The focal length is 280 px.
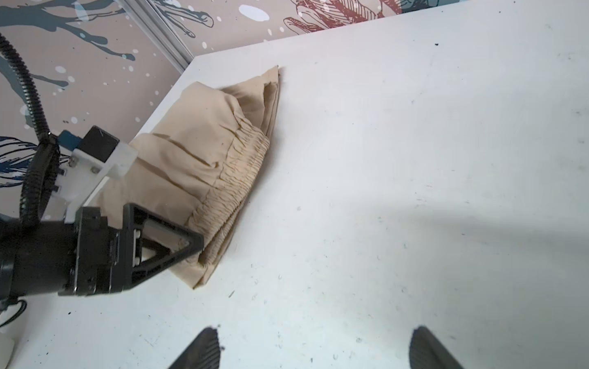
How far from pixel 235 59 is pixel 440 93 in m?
0.431

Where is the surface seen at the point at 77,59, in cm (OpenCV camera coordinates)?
(-42.9, -23.3, 58.3)

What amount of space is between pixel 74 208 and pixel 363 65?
362 millimetres

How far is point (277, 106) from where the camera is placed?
1.386 feet

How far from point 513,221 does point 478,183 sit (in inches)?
1.53

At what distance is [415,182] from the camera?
0.826 feet

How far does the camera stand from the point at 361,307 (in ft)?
0.721

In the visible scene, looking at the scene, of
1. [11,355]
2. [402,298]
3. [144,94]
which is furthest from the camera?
[144,94]

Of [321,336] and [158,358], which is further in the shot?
[158,358]

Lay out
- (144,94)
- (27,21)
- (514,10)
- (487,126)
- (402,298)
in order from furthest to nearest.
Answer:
(144,94) > (27,21) > (514,10) > (487,126) > (402,298)

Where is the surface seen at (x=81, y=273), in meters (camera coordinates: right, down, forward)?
(-0.163, 0.064, 0.227)

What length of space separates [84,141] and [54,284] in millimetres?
119

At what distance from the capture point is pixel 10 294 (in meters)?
0.221

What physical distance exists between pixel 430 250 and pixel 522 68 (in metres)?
0.201

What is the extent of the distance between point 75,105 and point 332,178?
579mm

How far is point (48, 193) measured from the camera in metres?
0.255

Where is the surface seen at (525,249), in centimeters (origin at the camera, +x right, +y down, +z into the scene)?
(16.6, 4.3, 18.4)

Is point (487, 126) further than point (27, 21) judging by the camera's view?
No

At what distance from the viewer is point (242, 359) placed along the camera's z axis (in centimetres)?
24.7

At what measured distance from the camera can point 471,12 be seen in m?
0.329

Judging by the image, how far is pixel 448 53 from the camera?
31.3cm

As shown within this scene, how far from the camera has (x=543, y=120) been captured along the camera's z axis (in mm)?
222

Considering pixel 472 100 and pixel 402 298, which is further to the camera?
pixel 472 100
